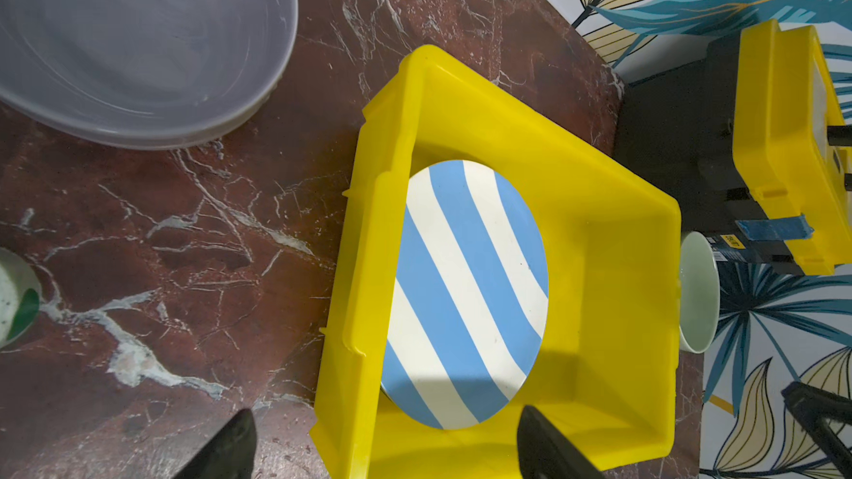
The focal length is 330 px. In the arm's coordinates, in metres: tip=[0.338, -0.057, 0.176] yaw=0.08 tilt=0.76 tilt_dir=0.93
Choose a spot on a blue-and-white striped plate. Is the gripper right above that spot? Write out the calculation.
Blue-and-white striped plate: at (469, 311)
Going straight down, the gripper lands at: (262, 330)
Error right in the picture ~ 0.158 m
Error up in the picture ~ 0.004 m
Picture right, in the arm's axes = (cos(yaw), sin(yaw)) = (cos(0.08), sin(0.08)) = (0.997, 0.080)
Picture up, in the arm's axes = (-sin(yaw), cos(yaw)) = (-0.080, 0.997)
Move = error right * picture right + error up * picture up = 0.158 * (0.997, 0.080) + 0.004 * (-0.080, 0.997) = (0.157, 0.017) m
New position = tip + move = (0.338, -0.057) + (0.157, 0.017) = (0.495, -0.040) m
Length of the move = sqrt(0.157**2 + 0.017**2) = 0.158 m
Lined up (within 0.02 m)? 0.158 >= 0.02, so no
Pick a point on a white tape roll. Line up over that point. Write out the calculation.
White tape roll: at (4, 308)
Going straight down, the gripper lands at: (262, 330)
Error right in the picture ~ -0.118 m
Error up in the picture ~ 0.026 m
Picture right, in the arm's axes = (cos(yaw), sin(yaw)) = (cos(0.08), sin(0.08)) = (0.997, 0.080)
Picture up, in the arm's axes = (-sin(yaw), cos(yaw)) = (-0.080, 0.997)
Move = error right * picture right + error up * picture up = -0.118 * (0.997, 0.080) + 0.026 * (-0.080, 0.997) = (-0.120, 0.016) m
New position = tip + move = (0.338, -0.057) + (-0.120, 0.016) = (0.218, -0.041) m
Length of the move = sqrt((-0.120)**2 + 0.016**2) = 0.121 m
Lined up before the move (within 0.02 m)? 0.121 >= 0.02, so no
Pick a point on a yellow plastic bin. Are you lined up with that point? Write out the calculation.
Yellow plastic bin: at (408, 470)
Going straight down, the gripper lands at: (262, 330)
Error right in the picture ~ 0.067 m
Error up in the picture ~ -0.071 m
Picture right, in the arm's axes = (cos(yaw), sin(yaw)) = (cos(0.08), sin(0.08)) = (0.997, 0.080)
Picture up, in the arm's axes = (-sin(yaw), cos(yaw)) = (-0.080, 0.997)
Move = error right * picture right + error up * picture up = 0.067 * (0.997, 0.080) + (-0.071) * (-0.080, 0.997) = (0.072, -0.065) m
New position = tip + move = (0.338, -0.057) + (0.072, -0.065) = (0.410, -0.122) m
Length of the move = sqrt(0.072**2 + (-0.065)**2) = 0.097 m
Lined up (within 0.02 m)? 0.097 >= 0.02, so no
